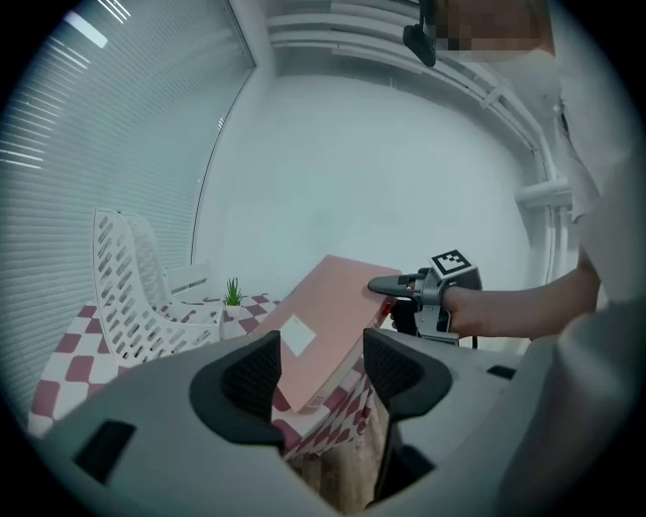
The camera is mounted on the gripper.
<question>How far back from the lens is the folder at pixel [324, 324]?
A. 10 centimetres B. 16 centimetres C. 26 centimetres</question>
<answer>C</answer>
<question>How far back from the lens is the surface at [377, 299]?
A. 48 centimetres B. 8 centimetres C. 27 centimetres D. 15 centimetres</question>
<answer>C</answer>
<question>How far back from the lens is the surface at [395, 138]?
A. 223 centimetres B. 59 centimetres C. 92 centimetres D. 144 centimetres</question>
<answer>C</answer>
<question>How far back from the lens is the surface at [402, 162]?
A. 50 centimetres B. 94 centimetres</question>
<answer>B</answer>
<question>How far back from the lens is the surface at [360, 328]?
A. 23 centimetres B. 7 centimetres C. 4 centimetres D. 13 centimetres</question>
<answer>A</answer>
